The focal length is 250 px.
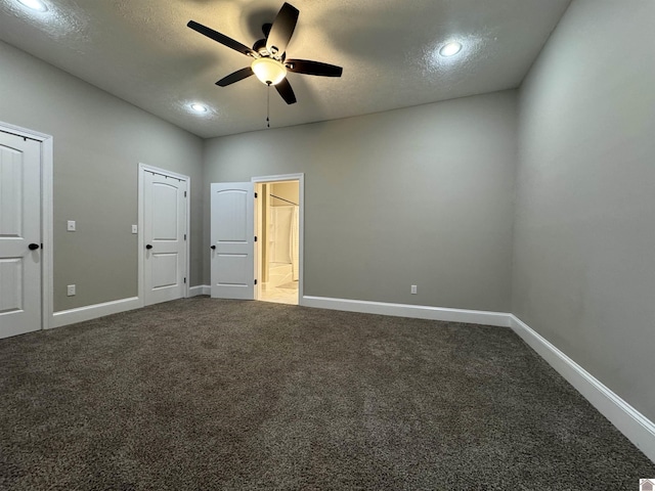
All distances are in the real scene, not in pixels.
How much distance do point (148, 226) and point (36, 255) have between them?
1.26m

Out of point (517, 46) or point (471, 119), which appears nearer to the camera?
point (517, 46)

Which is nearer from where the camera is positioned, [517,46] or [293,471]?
[293,471]

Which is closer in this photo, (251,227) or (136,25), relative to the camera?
(136,25)

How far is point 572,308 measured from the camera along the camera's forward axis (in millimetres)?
1886

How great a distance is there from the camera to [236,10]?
6.60ft

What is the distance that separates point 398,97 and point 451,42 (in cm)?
96

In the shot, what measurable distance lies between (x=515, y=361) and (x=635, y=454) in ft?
3.20

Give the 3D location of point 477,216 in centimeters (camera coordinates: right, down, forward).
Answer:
(190, -37, 320)

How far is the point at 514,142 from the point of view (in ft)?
9.99

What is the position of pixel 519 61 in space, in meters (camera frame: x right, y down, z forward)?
(1.95, -1.87, 2.57)

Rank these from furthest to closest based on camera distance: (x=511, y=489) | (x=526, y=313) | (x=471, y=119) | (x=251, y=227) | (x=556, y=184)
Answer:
1. (x=251, y=227)
2. (x=471, y=119)
3. (x=526, y=313)
4. (x=556, y=184)
5. (x=511, y=489)

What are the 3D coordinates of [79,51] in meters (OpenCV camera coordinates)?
(-2.49, -1.95, 2.54)

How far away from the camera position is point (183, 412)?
149 centimetres

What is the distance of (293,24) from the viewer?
1.86 meters

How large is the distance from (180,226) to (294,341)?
3083mm

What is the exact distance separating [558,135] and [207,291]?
526 cm

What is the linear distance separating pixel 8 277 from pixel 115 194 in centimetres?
137

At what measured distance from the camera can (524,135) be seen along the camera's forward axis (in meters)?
2.79

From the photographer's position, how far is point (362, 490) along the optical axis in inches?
40.3

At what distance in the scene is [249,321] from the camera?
320 centimetres

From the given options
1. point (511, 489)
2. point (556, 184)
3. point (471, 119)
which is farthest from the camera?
point (471, 119)

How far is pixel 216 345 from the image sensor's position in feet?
8.09
